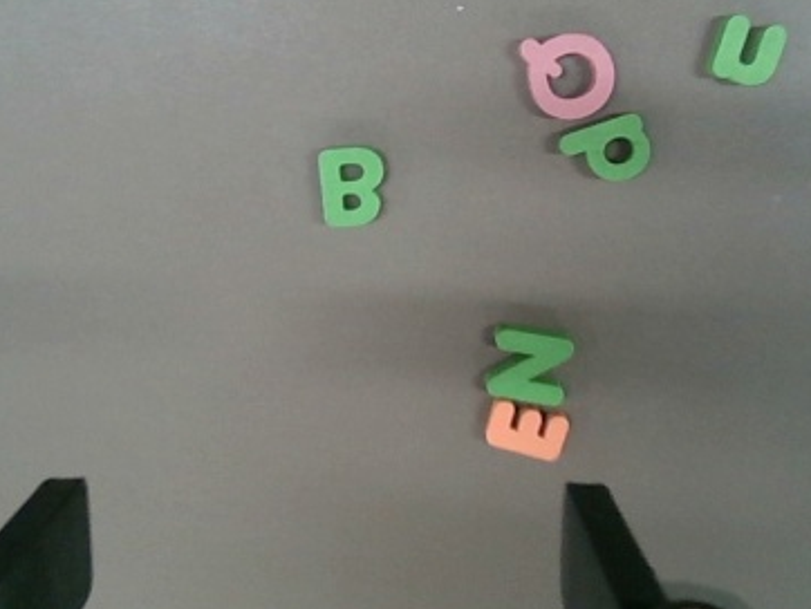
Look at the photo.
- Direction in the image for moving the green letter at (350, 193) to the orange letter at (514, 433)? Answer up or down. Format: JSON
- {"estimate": "down"}
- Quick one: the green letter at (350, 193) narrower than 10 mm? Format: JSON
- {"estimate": false}
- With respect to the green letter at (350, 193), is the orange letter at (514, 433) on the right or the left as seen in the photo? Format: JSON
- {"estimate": "right"}
